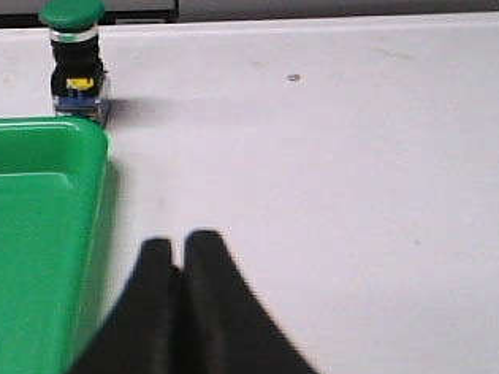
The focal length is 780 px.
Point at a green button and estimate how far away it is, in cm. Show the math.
Pixel: (73, 11)
Edge pixels: (40, 12), (103, 12)
Apparent size = 103 - 40 = 63 px
Actual size ≈ 3.7 cm
Depth = focal length * actual size / apparent size = 780 * 3.7 / 63 = 45.8 cm
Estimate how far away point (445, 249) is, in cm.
37.1
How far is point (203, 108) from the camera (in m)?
0.496
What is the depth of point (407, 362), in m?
0.316
